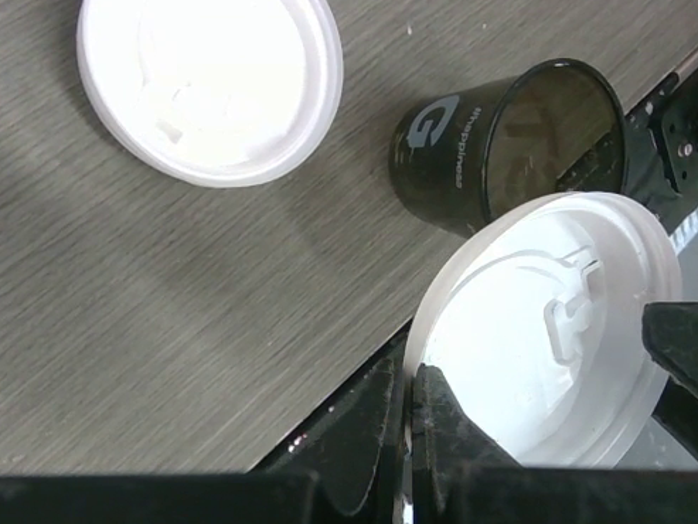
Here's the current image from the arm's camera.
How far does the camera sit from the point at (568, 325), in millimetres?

170 mm

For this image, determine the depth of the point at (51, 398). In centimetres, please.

26.0 cm

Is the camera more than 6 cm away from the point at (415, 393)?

Yes

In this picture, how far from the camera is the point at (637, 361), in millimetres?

174 mm

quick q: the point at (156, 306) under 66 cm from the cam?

Yes

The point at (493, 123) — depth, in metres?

0.231 m

